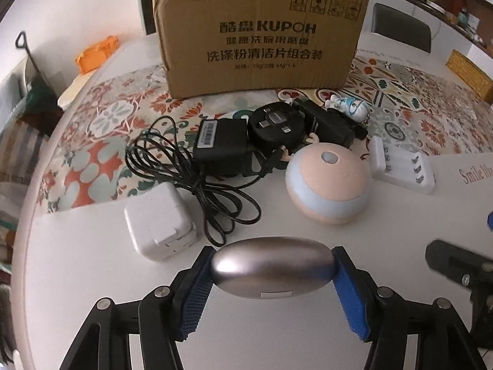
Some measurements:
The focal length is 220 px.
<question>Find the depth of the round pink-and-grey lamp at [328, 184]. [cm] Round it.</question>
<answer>Approx. 15 centimeters</answer>
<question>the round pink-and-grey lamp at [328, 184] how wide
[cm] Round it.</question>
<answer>Approx. 7 centimeters</answer>
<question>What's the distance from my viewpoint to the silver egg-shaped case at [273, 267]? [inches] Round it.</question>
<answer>Approx. 4 inches</answer>
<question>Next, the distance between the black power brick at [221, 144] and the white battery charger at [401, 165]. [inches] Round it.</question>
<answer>Approx. 7 inches</answer>
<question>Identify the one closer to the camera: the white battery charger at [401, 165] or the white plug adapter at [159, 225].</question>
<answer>The white plug adapter</answer>
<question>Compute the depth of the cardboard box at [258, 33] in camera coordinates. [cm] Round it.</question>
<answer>Approx. 18 centimeters</answer>
